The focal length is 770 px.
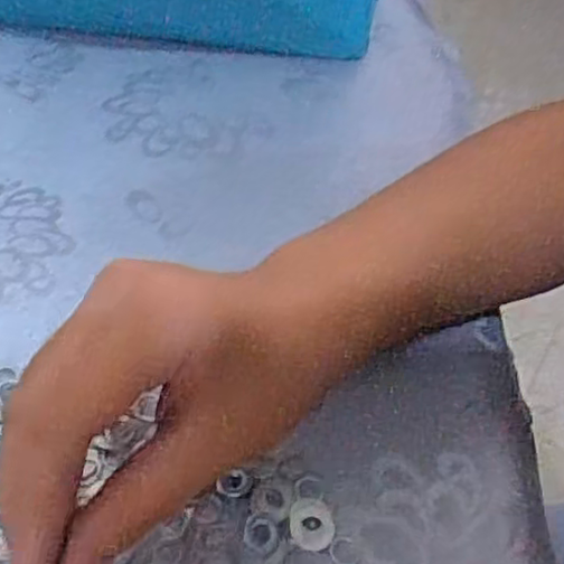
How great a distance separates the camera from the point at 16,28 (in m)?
0.461

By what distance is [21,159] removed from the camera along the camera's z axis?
15.66 inches

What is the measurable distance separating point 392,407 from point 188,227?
0.427 feet

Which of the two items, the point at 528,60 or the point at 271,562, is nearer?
the point at 271,562

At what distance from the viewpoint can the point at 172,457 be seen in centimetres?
20.8

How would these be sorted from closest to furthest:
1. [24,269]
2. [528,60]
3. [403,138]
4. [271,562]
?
[271,562] → [24,269] → [403,138] → [528,60]

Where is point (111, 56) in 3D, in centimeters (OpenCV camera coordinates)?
(-10.3, -13.5, 45.9)

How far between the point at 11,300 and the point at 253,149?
149mm

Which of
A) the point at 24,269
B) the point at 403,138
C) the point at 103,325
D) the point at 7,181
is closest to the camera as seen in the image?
the point at 103,325

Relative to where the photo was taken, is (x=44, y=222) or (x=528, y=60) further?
(x=528, y=60)

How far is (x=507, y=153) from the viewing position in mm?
357

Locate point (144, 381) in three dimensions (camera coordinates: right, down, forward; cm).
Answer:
(-3.5, 2.5, 19.6)

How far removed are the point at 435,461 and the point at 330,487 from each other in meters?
0.044

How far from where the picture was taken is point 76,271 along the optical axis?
1.152 feet

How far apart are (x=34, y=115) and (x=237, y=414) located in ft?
0.891

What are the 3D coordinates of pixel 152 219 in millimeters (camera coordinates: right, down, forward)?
(-63, -30, 375)

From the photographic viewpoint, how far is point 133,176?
15.58 inches

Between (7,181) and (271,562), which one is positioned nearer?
(271,562)

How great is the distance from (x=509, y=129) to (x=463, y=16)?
18.3 cm

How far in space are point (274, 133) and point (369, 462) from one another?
19.6cm

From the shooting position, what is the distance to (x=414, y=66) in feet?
1.590

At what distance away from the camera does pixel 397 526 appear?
11.26 inches

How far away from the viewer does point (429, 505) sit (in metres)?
0.292
